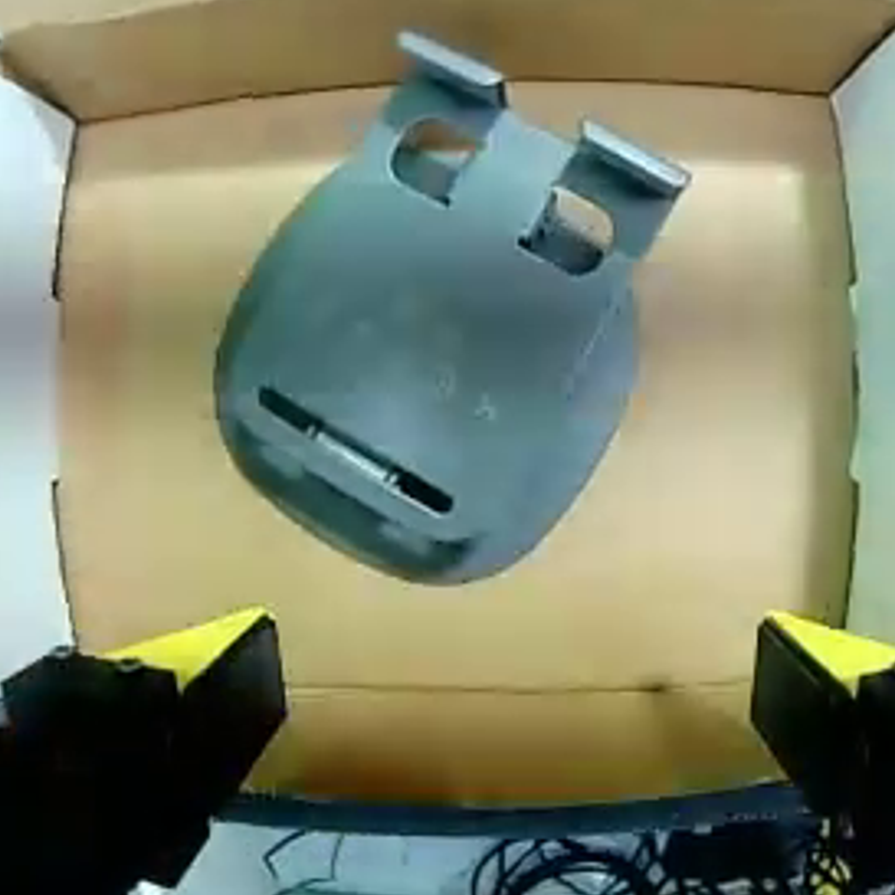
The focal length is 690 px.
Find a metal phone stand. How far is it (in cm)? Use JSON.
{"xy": [427, 378], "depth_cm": 12.3}
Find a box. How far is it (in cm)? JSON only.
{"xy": [1, 378], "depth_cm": 12.6}
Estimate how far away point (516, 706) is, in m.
0.137
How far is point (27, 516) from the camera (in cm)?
13.1
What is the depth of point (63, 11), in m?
0.103
